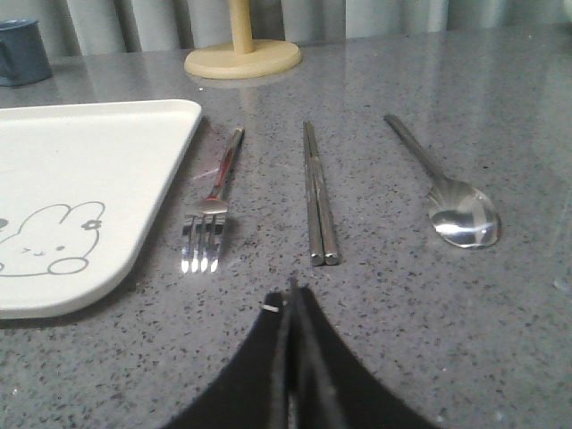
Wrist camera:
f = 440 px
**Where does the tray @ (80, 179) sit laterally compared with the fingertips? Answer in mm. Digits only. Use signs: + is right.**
-149

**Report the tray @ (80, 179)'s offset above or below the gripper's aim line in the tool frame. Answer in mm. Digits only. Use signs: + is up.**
-23

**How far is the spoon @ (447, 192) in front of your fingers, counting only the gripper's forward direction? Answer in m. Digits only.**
0.156

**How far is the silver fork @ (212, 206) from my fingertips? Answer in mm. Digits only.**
140

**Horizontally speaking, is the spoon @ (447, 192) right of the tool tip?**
Yes.

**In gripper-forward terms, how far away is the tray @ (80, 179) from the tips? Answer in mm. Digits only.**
203

